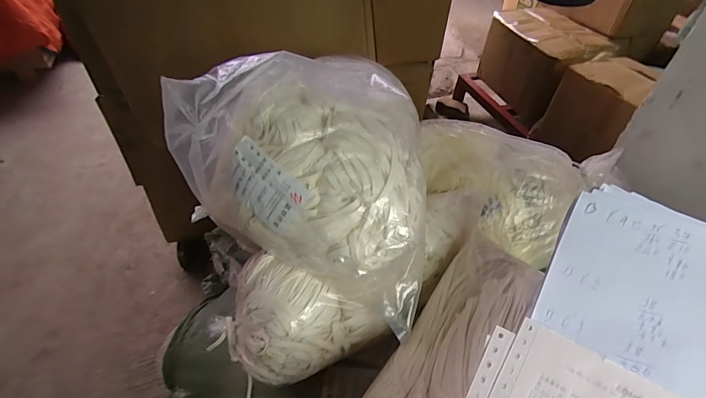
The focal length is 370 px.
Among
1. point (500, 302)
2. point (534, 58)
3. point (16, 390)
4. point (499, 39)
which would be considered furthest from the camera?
point (499, 39)

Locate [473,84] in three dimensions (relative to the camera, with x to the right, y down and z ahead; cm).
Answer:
(70.1, -66.5, 215.8)

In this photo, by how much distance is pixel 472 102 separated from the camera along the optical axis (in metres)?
2.317

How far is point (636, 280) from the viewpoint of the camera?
0.303 metres

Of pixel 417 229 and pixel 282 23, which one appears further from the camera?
pixel 282 23

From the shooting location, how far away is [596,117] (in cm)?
144.0

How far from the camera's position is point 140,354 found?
1.269 m

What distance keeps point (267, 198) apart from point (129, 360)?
1.154m

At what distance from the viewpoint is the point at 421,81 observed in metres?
1.469

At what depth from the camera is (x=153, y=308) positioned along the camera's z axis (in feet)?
4.647

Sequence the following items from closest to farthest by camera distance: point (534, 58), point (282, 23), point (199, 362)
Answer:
point (199, 362)
point (282, 23)
point (534, 58)

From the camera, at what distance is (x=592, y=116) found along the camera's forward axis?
4.764ft

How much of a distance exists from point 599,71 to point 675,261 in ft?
4.611

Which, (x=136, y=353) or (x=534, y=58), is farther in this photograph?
(x=534, y=58)

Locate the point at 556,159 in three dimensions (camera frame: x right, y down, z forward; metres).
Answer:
(0.370, -0.072, 0.676)

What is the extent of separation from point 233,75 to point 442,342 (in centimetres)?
34.0

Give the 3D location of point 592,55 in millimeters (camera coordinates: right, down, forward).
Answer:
(1048, -626, 1628)

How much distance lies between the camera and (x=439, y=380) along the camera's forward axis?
344mm

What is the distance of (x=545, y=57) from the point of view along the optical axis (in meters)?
1.648

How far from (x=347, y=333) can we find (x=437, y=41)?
1.269 m

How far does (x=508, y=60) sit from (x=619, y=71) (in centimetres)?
57.4

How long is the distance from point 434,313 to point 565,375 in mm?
147
